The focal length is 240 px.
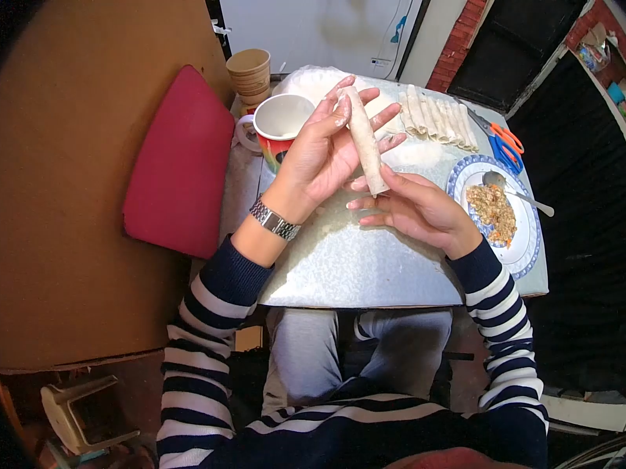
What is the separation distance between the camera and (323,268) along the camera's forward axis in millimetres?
307

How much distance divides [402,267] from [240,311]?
214mm

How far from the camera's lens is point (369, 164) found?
0.758 ft

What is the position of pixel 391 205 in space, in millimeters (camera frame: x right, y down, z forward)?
(95, -35, 280)

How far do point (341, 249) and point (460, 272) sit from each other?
6.34 inches

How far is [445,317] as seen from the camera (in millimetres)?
350

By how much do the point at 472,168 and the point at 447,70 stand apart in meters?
0.787

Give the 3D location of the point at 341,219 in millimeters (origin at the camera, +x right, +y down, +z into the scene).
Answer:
(38, -21, 327)

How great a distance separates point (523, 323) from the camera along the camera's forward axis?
0.732 feet

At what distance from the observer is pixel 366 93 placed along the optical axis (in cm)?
20.9

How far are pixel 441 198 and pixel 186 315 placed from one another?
0.989 feet

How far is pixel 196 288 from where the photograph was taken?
0.237 m

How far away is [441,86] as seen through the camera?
811 mm

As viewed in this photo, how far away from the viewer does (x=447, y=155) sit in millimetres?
361

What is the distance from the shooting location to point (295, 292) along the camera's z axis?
0.297 metres

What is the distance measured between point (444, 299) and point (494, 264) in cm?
8.7

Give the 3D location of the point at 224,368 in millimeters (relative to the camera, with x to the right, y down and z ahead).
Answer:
(-99, 145, 219)

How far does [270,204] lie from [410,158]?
9.93 inches
